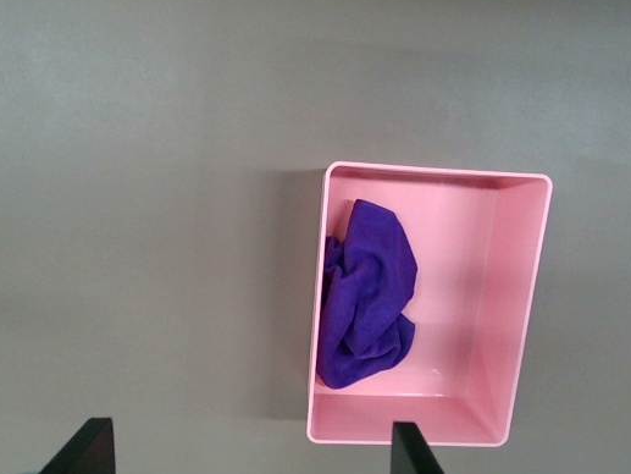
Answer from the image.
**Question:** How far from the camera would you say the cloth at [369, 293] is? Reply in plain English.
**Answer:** Relative to the camera, the cloth at [369, 293] sits at a depth of 576 millimeters.

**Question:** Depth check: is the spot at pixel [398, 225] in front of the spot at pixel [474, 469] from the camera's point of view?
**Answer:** Yes

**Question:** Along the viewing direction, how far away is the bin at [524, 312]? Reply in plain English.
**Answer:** The range from the camera to the bin at [524, 312] is 537 millimeters.

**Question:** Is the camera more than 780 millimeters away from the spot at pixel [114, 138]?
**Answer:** No

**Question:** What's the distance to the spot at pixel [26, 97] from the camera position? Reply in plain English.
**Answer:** The spot at pixel [26, 97] sits 532 millimeters from the camera.

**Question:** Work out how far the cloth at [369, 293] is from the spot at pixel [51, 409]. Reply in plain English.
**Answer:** Measured in 3D, the distance from the cloth at [369, 293] to the spot at pixel [51, 409] is 447 millimeters.

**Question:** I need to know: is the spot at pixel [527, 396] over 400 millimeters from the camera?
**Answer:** Yes

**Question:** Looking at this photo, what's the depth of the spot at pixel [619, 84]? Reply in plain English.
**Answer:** Along the camera's viewing axis, the spot at pixel [619, 84] is 601 millimeters out.

